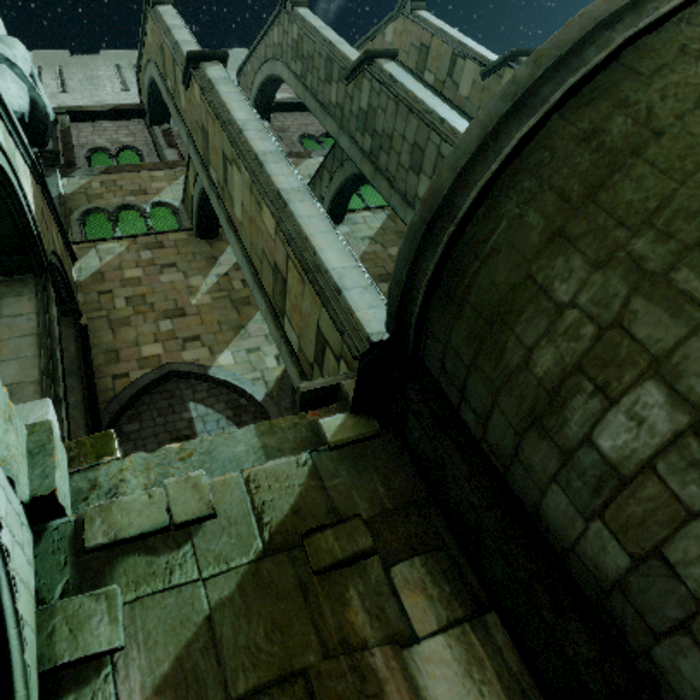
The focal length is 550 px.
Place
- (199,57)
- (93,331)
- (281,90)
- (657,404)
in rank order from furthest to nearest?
(281,90) → (93,331) → (199,57) → (657,404)

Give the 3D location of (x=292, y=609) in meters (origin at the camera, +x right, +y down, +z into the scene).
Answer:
(-0.47, 2.08, 4.43)

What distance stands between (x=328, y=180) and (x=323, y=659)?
1523cm

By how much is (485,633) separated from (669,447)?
225 cm

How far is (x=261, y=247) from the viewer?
9.70 m

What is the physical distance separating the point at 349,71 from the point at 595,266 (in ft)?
41.3

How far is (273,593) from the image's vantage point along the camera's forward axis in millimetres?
4493

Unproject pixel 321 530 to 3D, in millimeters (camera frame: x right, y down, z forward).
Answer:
(-257, 1592, 4889)

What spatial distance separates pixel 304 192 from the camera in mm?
8571

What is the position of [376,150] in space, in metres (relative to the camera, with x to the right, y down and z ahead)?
(0.66, -5.06, 13.98)

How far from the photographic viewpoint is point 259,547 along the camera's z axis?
475 cm

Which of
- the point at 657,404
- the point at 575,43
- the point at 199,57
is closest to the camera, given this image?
the point at 657,404

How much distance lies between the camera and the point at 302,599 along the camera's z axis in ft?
14.7

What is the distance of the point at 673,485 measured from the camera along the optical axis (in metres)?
3.26

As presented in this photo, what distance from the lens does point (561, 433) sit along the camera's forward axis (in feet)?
13.0

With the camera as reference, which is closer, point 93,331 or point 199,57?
point 199,57

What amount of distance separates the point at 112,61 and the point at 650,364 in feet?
111

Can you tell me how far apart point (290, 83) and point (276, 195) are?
39.1 ft

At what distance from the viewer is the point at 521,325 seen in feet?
13.8

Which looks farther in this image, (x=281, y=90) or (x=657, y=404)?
(x=281, y=90)

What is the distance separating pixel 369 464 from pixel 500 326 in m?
1.99

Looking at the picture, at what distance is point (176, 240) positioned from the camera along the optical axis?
16543mm

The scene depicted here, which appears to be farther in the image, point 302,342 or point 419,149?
point 419,149
